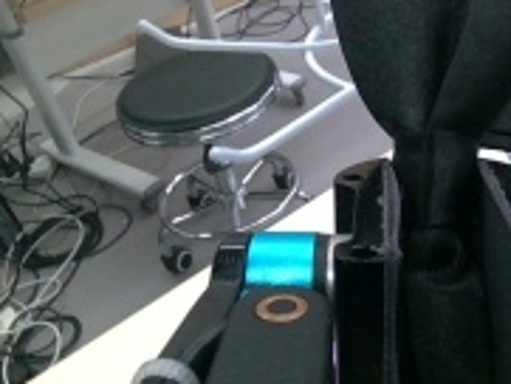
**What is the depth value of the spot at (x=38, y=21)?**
170.9 centimeters.

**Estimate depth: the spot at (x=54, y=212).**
175.0 centimeters.

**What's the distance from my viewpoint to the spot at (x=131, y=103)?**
121.6 centimeters.

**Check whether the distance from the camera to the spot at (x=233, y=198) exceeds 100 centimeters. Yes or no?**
Yes.

